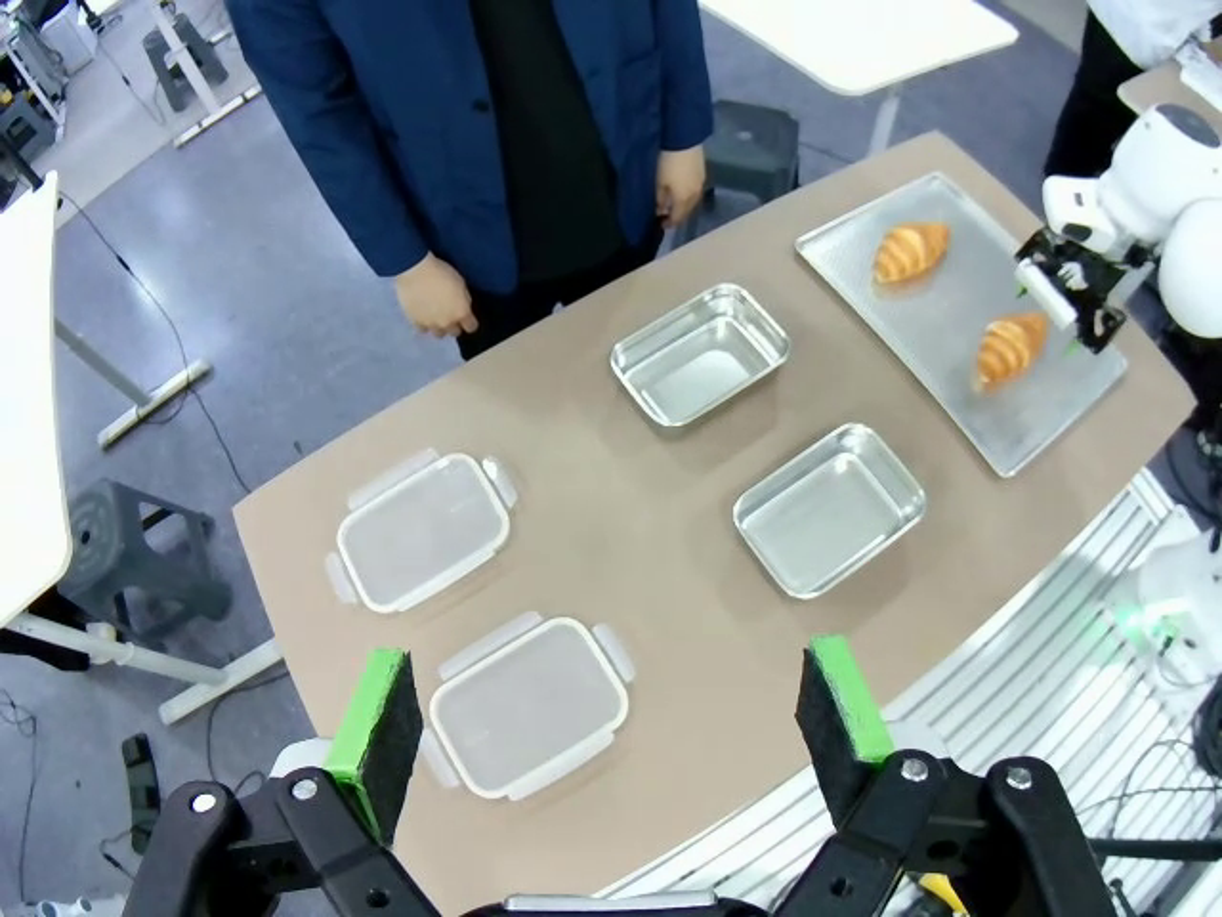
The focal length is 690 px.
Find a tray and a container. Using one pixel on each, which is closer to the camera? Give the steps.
Tray: at (846, 497), depth ≈ 73.0 cm
Container: at (715, 344), depth ≈ 82.3 cm
Depths: 73.0 < 82.3
Closer to the camera: tray
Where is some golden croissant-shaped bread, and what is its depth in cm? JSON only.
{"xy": [913, 247], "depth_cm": 80.4}
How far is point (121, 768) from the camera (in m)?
1.505
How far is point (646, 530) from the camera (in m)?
0.738
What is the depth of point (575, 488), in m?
0.762
